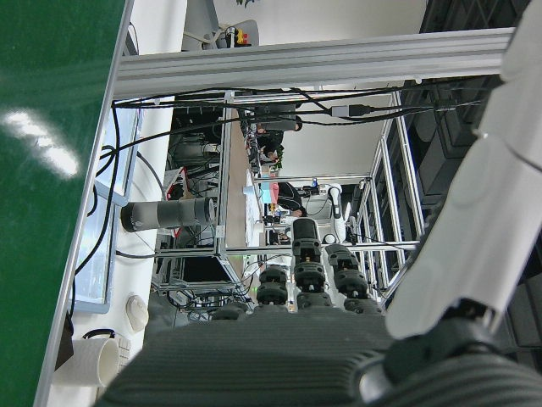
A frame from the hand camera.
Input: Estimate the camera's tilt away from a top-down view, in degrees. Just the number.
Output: 86
